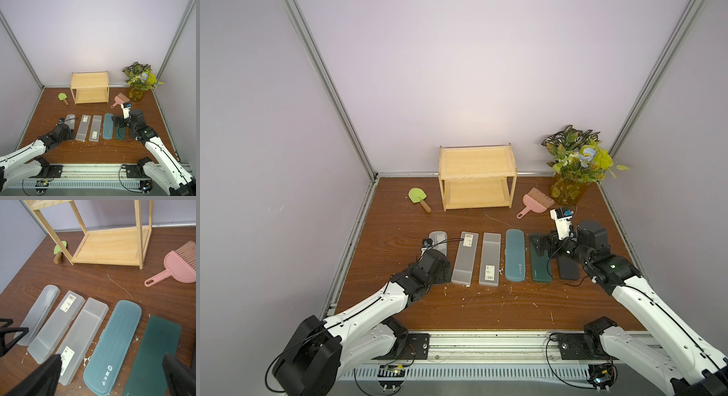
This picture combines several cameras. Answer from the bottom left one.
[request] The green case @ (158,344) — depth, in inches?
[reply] 9.2 inches.
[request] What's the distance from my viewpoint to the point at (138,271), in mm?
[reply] 365 millimeters.
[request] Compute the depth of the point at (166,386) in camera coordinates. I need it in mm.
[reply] 197 millimeters.
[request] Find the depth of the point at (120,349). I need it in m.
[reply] 0.264 meters.
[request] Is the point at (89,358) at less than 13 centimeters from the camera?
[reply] No.
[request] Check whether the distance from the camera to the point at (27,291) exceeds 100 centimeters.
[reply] No.
